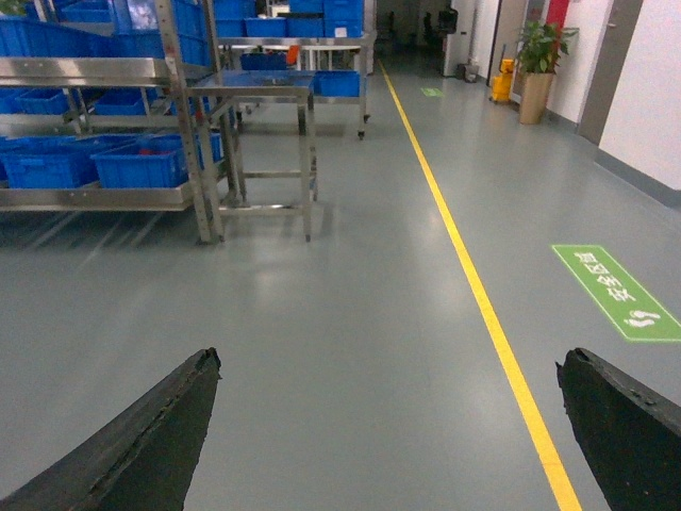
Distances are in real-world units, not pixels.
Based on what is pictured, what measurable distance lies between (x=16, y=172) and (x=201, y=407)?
8.009ft

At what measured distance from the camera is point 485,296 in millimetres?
1859

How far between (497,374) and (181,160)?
1703 mm

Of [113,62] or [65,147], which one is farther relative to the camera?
[65,147]

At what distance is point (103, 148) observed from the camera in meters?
2.248

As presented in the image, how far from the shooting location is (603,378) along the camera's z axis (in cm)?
8.9

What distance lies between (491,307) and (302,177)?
3.507ft

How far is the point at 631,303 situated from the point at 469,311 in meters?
0.719

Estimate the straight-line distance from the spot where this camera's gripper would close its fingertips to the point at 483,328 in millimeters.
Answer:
1665

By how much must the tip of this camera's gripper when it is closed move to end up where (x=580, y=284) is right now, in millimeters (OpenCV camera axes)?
(1055, 70, 1843)

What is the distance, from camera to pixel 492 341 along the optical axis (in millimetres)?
1604

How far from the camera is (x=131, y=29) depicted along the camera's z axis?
2.062 meters

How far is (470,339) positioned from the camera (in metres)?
1.615

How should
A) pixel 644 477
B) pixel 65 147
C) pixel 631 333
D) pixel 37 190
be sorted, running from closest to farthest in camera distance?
pixel 644 477, pixel 631 333, pixel 37 190, pixel 65 147

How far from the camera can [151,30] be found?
2.048 m

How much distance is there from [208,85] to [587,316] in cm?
193.1

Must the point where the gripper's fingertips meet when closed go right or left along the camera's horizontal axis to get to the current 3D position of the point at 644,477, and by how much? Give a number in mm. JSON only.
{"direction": "right", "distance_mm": 45}

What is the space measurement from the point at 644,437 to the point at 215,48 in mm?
2673

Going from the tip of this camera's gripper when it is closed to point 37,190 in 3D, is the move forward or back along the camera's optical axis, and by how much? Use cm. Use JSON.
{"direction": "forward", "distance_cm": 184.0}

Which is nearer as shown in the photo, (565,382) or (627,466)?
(627,466)

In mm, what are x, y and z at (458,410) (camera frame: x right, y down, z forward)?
(345, 455, 1328)

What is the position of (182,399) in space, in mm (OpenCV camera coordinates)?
(-31, 25, 80)

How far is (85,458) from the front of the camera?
6.5cm

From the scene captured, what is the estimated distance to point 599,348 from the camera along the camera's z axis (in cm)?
157.8

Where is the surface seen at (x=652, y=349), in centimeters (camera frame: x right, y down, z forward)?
(113.3, 31.7, 157.7)

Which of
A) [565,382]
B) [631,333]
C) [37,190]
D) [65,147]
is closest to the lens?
[565,382]

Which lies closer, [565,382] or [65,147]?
[565,382]
